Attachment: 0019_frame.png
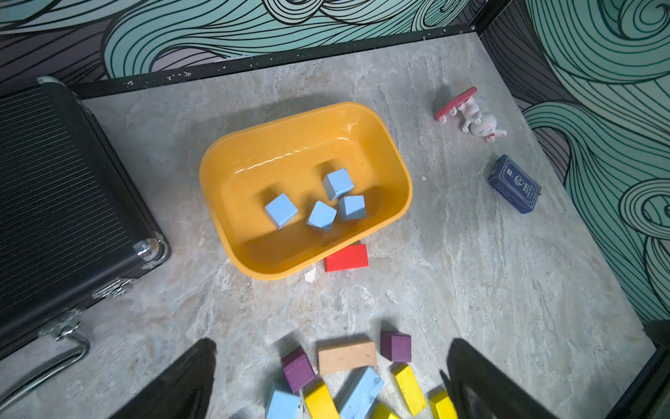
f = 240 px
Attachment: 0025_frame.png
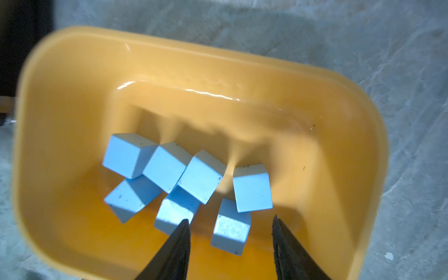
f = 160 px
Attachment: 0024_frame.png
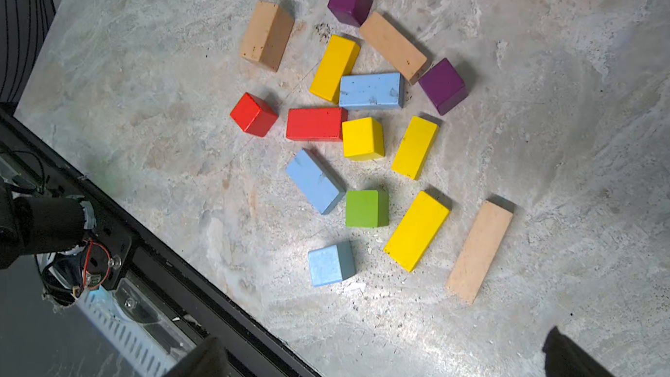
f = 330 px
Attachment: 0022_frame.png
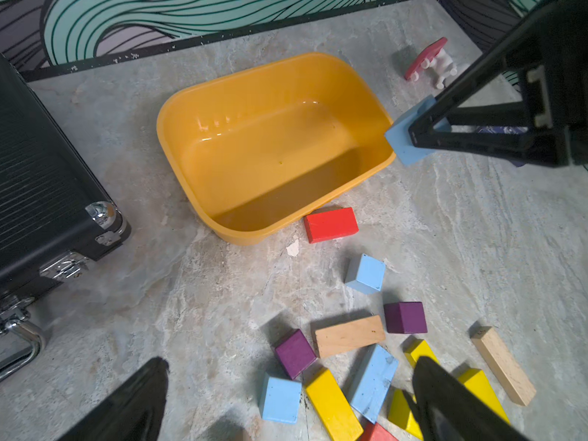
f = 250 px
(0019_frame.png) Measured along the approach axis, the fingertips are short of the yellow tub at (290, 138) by 27.2 cm.
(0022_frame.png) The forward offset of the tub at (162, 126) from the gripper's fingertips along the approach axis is 18.7 cm.
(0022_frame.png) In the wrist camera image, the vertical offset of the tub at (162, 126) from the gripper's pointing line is 6.0 cm up.
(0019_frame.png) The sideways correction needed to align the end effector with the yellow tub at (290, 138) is 5.6 cm to the left.
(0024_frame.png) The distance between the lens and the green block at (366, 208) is 28.7 cm.
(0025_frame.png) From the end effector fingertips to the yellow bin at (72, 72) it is 17.4 cm.
